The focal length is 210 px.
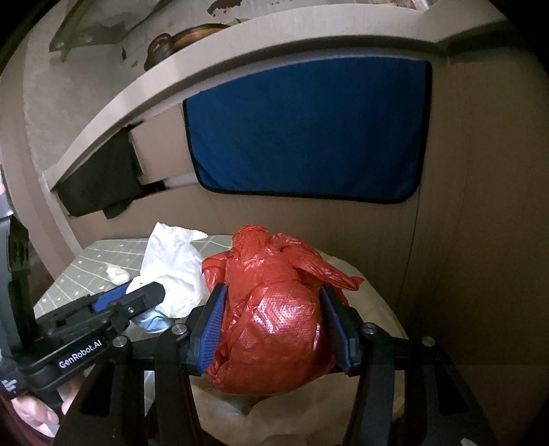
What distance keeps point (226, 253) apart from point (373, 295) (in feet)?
0.491

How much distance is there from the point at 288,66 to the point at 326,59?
0.052 m

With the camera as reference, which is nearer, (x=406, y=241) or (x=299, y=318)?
(x=299, y=318)

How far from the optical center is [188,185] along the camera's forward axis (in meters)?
0.371

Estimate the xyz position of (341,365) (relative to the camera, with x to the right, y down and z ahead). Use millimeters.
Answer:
(27, 53, 68)

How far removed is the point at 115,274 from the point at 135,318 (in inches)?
10.25

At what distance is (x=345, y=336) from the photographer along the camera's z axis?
0.073 meters

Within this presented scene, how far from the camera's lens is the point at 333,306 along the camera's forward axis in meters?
0.092

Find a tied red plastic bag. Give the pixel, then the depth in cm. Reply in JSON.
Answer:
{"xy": [275, 319], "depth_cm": 9.0}

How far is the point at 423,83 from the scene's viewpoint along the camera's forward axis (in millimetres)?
170

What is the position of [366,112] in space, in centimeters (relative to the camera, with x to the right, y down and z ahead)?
(12.1, -15.6, 22.1)

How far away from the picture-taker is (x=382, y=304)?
0.596ft

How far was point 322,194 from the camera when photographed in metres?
0.309

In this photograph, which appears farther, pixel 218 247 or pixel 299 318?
pixel 218 247

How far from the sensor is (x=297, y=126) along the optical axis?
258 mm

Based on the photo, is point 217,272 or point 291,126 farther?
point 291,126

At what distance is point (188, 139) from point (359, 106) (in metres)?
0.264

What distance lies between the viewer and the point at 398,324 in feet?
0.529
